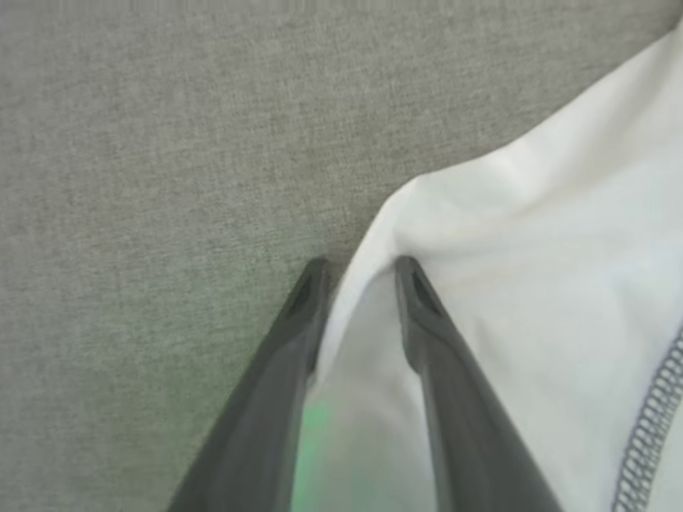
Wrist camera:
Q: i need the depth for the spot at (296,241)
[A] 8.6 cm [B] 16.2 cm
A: [A]
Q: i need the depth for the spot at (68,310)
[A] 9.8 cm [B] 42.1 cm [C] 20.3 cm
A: [A]
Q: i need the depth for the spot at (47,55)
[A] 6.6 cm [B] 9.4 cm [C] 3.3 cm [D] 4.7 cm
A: [B]
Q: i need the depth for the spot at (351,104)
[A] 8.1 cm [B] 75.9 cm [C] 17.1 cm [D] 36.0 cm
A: [A]
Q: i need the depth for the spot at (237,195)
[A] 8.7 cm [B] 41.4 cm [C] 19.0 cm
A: [A]
